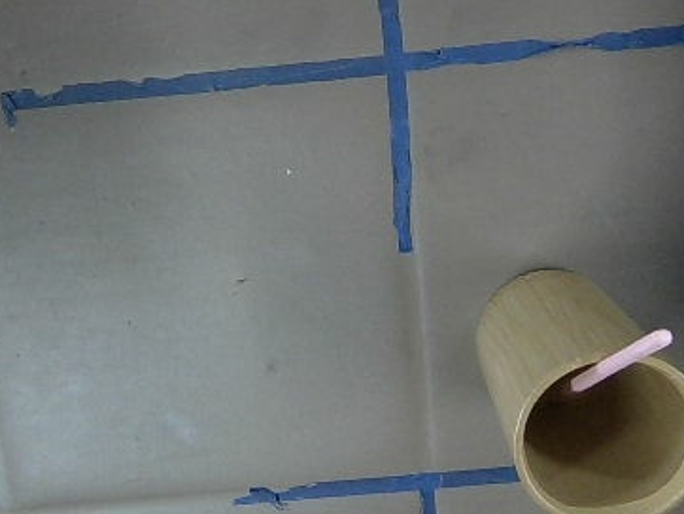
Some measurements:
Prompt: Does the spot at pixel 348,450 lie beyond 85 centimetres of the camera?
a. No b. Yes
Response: a

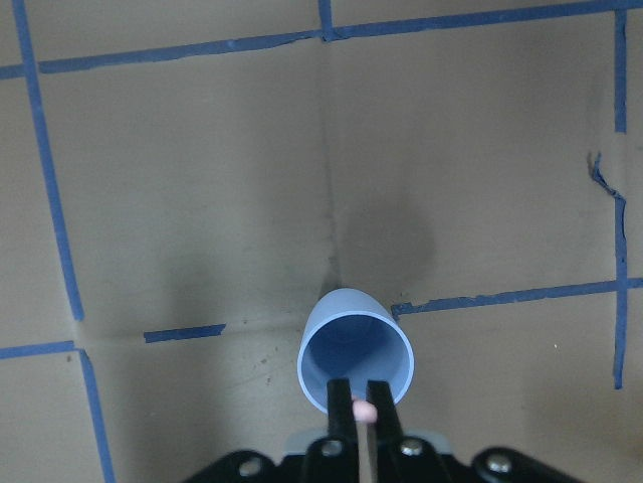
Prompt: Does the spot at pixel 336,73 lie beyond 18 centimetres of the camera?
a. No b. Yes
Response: b

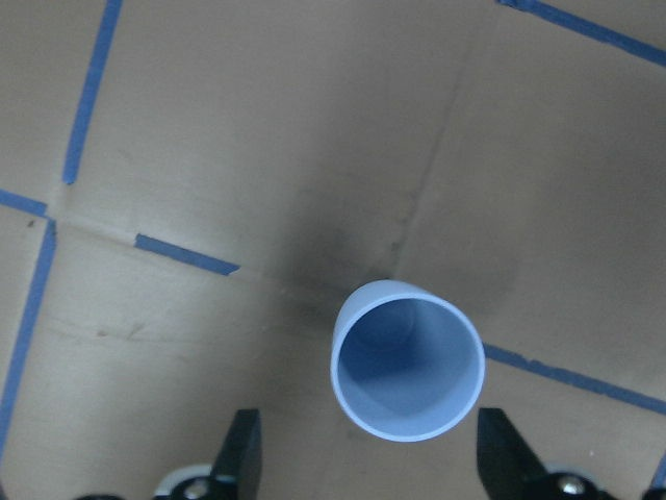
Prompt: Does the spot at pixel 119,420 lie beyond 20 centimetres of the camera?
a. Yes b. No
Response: a

